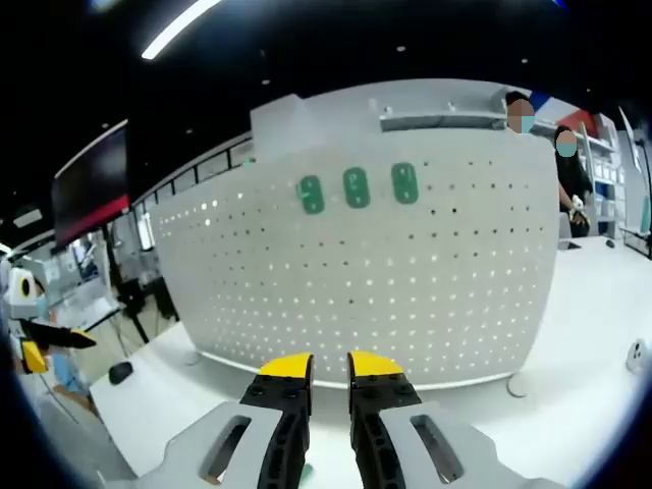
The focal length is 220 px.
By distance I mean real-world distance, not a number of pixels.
Input: How far do you reckon point (299,223) is from point (269,78)?
Output: 271.7 centimetres.
Input: How far into the scene is the plate at (409,284), counting from the camera?
Output: 23.9 centimetres.
Input: camera to point (252,248) distance pls
Output: 28.4 centimetres.
